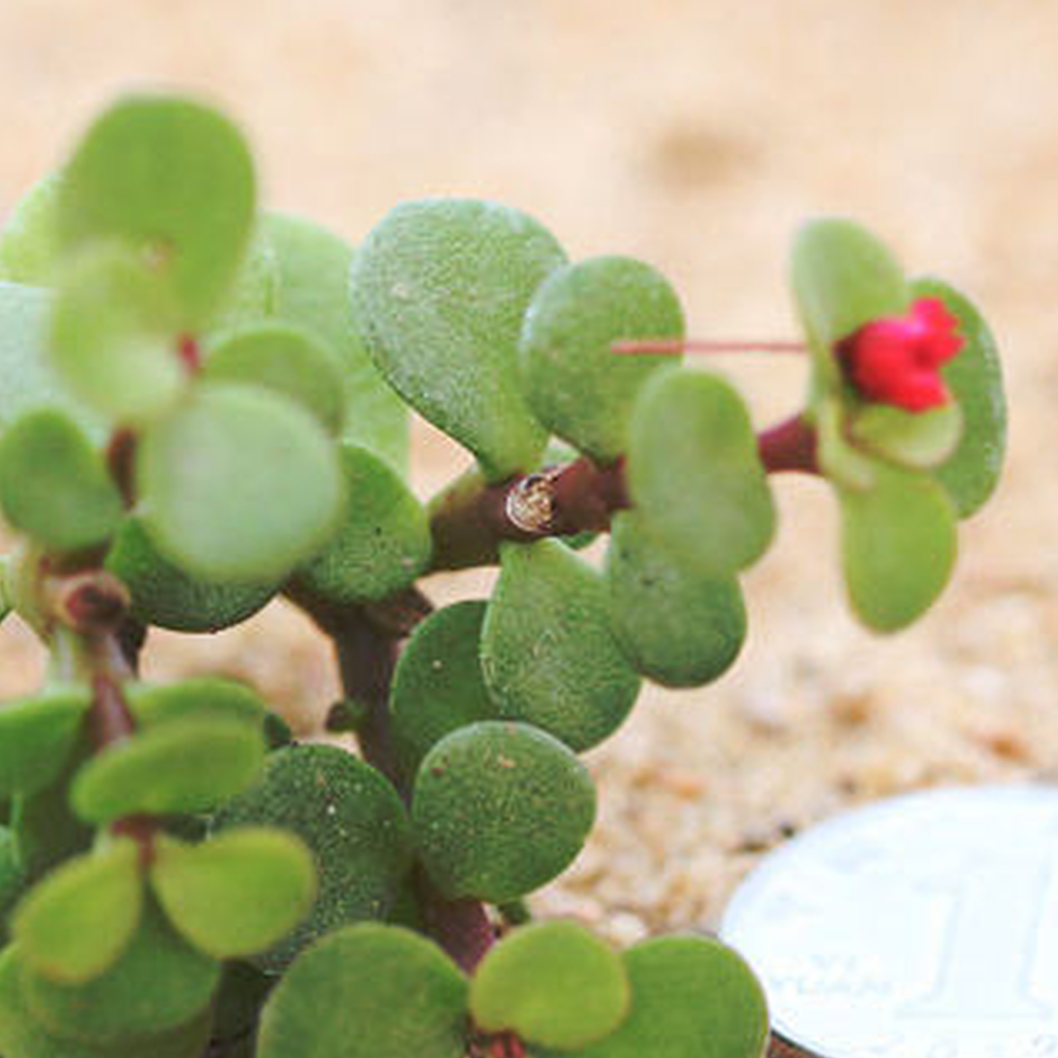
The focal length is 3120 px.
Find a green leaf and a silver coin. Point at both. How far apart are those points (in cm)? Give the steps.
Green leaf: at (455, 318), depth ≈ 14.4 cm
Silver coin: at (992, 939), depth ≈ 16.3 cm
Gap across the image ≈ 4.2 cm
Depth gap = 16.3 - 14.4 = 1.9 cm
Straight-line distance = sqrt(gap across the image^2 + depth gap^2) = sqrt(4.2^2 + 1.9^2) = 4.6 cm
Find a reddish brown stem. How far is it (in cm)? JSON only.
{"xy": [702, 345], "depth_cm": 13.2}
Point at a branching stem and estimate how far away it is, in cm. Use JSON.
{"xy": [569, 498], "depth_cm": 13.9}
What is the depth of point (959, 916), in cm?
16.6
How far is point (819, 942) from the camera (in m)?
0.165
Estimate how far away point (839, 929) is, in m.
0.166
